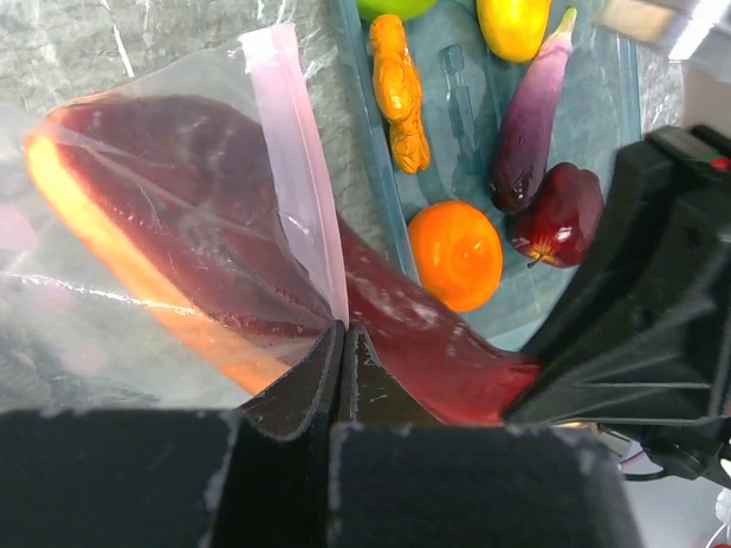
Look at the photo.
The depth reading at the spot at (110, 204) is 15.6 cm.
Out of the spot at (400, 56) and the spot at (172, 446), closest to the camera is the spot at (172, 446).
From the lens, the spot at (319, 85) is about 33.6 cm away.
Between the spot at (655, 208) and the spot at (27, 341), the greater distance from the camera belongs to the spot at (27, 341).
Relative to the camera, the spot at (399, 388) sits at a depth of 9.2 cm.
